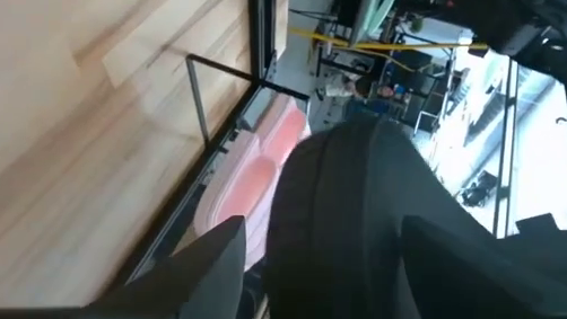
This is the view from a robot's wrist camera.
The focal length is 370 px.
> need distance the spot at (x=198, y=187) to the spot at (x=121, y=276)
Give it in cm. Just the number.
18.1
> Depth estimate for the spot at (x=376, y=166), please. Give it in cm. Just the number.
10.1
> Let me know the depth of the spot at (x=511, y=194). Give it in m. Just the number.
3.566
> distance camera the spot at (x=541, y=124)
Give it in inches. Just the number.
142.9
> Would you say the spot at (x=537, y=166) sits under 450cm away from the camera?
Yes.
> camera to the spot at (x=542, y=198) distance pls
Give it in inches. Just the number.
138.1
